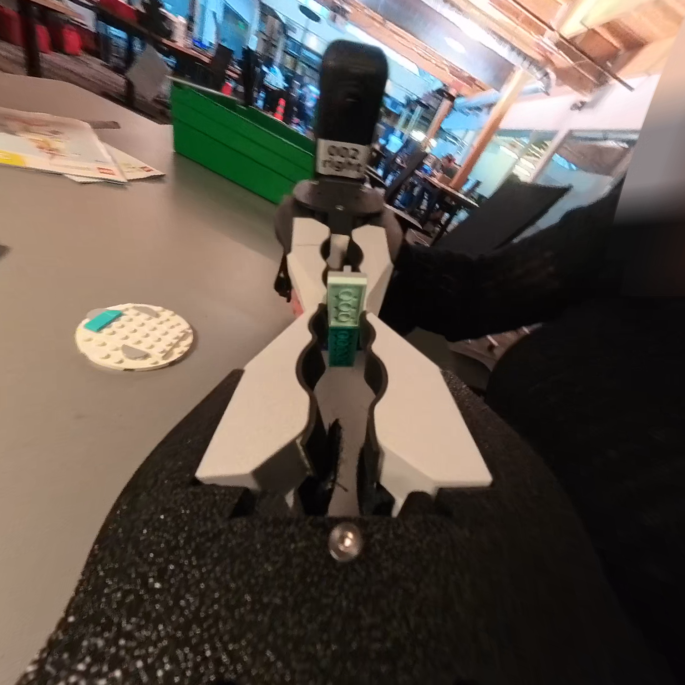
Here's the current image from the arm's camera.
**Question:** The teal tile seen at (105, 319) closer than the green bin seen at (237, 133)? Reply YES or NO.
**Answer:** YES.

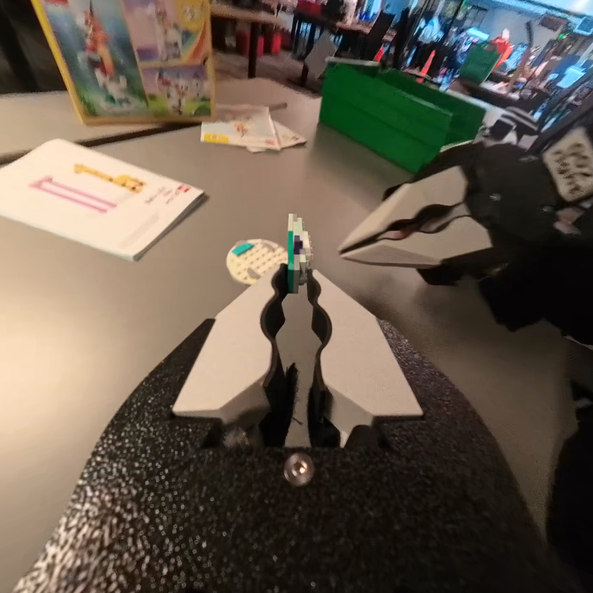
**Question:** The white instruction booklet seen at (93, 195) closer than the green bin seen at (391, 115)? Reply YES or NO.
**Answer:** YES.

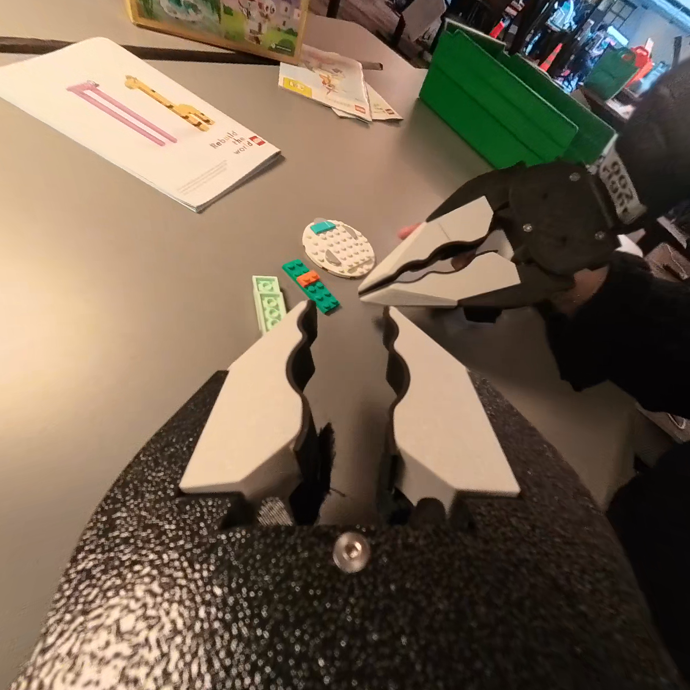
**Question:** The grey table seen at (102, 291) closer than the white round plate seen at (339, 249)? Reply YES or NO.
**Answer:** YES.

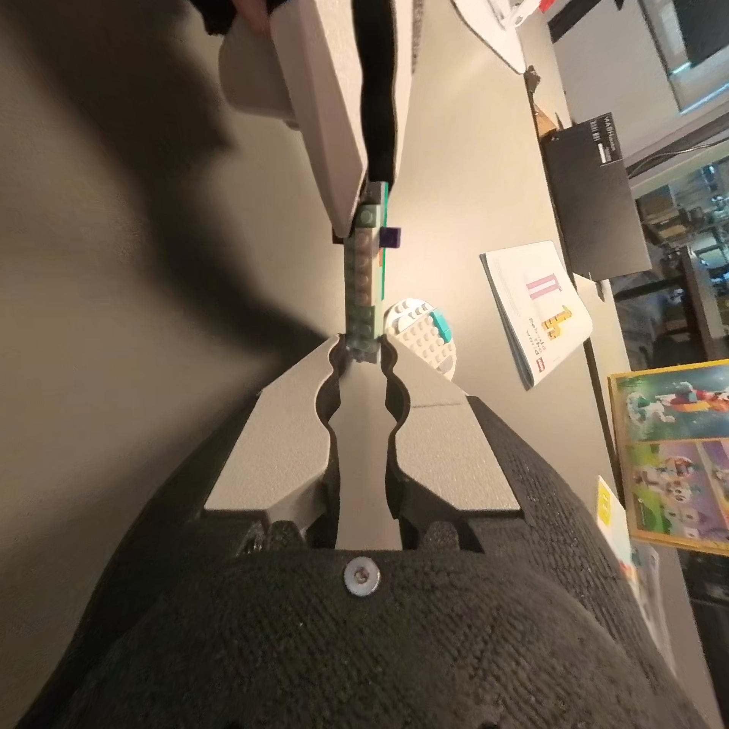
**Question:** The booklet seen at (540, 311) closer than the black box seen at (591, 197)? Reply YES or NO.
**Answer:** YES.

